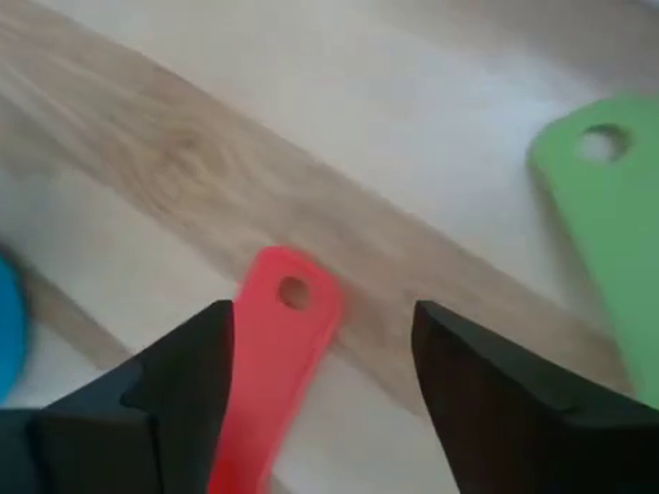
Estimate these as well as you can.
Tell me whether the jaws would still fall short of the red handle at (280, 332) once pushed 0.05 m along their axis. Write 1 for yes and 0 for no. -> 0
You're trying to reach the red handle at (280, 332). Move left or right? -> Left.
